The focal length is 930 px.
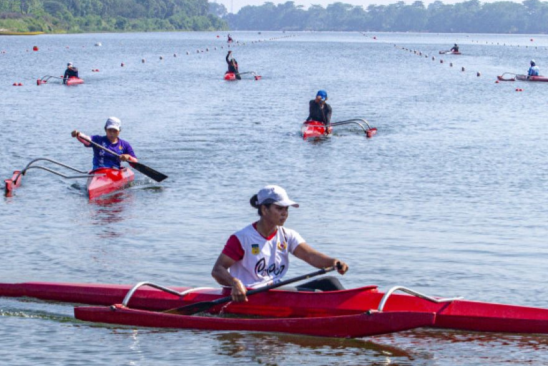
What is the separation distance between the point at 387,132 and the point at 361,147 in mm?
5066

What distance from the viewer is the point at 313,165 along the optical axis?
27.5 metres

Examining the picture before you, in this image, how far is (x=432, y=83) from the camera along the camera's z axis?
65.1 metres

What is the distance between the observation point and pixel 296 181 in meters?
24.7

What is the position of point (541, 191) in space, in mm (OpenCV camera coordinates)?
(6645, 209, 22955)

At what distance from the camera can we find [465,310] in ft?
38.1

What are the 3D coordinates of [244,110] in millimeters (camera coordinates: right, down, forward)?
(-1361, -3390, 44014)

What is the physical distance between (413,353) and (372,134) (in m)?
23.8

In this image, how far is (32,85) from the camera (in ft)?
193

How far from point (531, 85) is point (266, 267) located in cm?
5376

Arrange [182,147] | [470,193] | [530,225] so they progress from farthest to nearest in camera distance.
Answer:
[182,147] > [470,193] > [530,225]

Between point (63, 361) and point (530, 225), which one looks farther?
point (530, 225)

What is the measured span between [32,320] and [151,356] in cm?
238

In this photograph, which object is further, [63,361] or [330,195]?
[330,195]

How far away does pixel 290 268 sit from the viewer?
52.1 feet

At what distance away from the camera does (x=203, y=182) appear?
2452cm

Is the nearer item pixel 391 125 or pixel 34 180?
pixel 34 180

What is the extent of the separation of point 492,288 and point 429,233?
379cm

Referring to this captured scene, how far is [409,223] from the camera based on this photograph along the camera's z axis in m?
19.0

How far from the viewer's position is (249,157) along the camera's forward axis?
29202 mm

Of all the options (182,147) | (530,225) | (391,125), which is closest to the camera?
(530,225)

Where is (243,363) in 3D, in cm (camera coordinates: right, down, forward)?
(-35, 212, 1098)

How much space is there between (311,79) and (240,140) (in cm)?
3662
